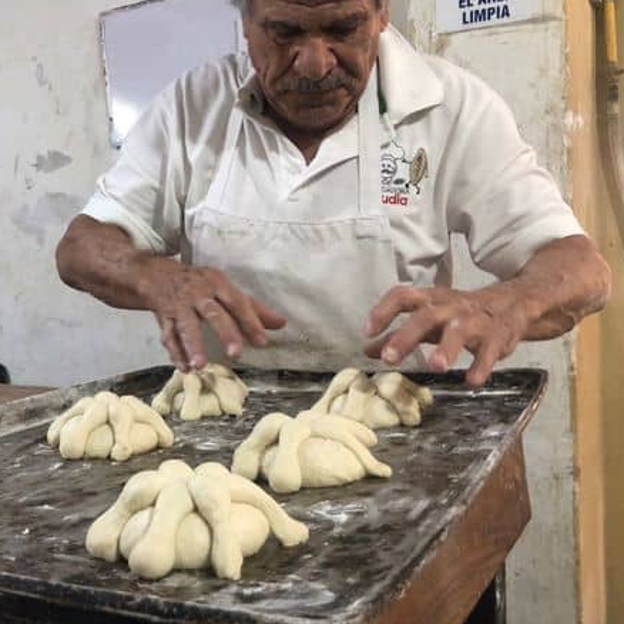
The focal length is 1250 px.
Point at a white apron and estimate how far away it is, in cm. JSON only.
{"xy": [305, 262], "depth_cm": 171.8}
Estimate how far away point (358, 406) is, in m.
1.481
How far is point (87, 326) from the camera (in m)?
2.863
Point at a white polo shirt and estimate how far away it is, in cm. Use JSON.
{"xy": [277, 181], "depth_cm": 174.3}
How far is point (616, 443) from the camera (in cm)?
230.6
